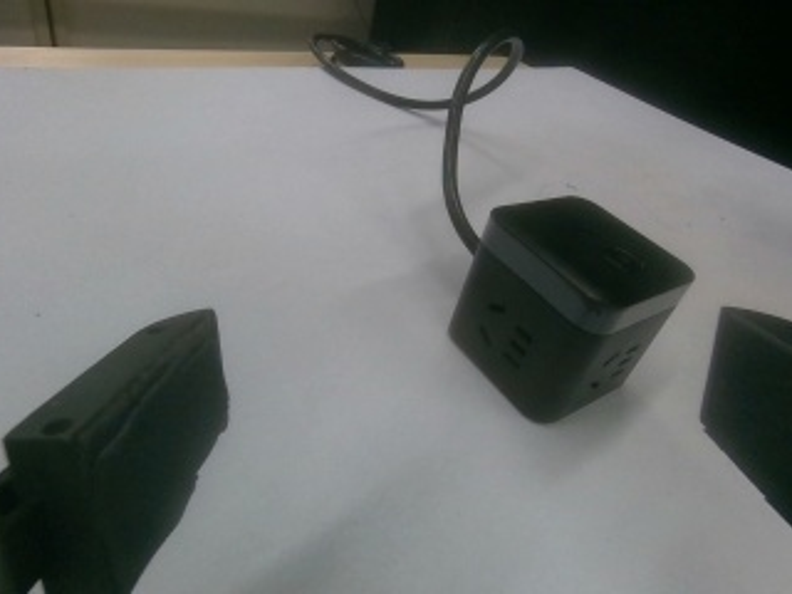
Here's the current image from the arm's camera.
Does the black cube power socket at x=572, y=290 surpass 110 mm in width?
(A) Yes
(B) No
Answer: (B) No
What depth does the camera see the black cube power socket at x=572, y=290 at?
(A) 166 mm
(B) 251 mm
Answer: (A) 166 mm
